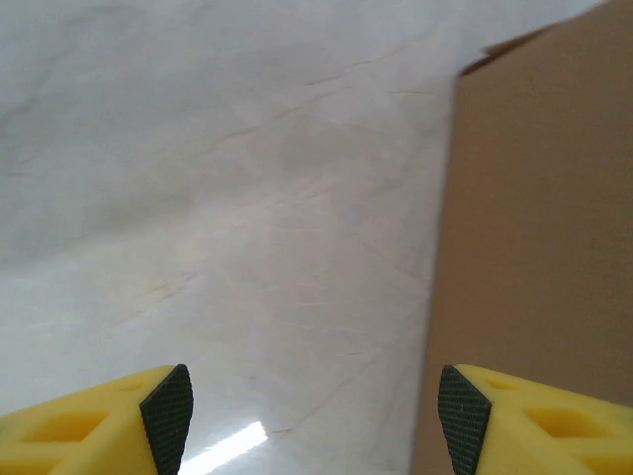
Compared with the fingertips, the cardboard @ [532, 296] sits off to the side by 8 centimetres right.
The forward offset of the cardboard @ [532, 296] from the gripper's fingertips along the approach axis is 5 centimetres.
